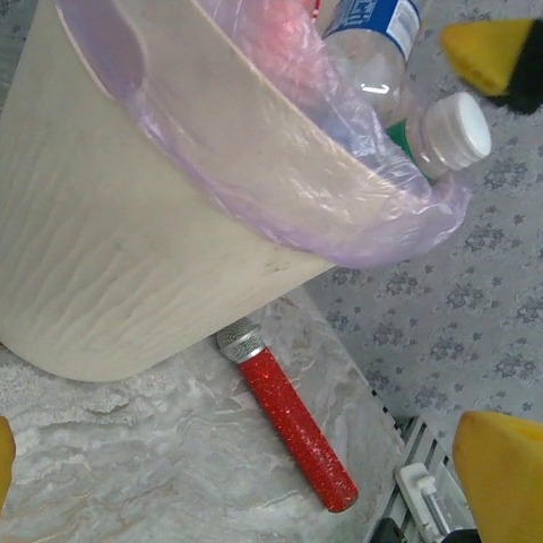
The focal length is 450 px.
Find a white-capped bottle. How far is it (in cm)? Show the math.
Location: (444, 138)
Edge pixels: (427, 109), (460, 169)
Size in pixels = √((460 - 427)² + (169 - 109)²) = 68 px
Actual size ≈ 3.8 cm
Distance = focal length · actual size / size in pixels = 450 · 3.8 / 68 = 25.1 cm
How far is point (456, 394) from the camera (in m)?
0.662
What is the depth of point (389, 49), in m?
0.256
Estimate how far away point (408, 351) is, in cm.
68.7
